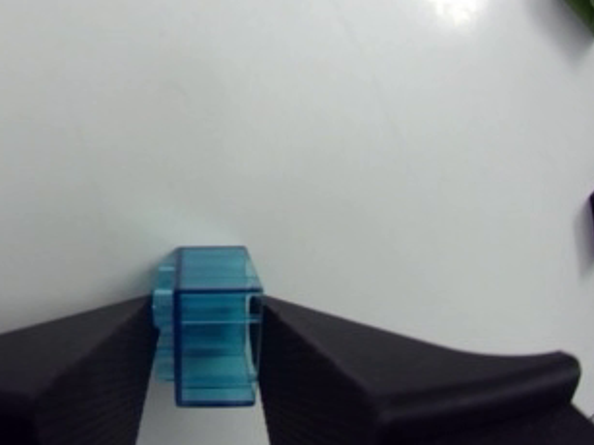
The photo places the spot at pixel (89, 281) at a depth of 0.11 m.
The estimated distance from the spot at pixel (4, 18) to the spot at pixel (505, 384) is 0.13 m.
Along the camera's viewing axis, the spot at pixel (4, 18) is 0.09 m out.
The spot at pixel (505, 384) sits 0.05 m from the camera.
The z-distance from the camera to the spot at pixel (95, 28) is 0.10 m.
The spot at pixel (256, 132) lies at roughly 0.11 m from the camera.
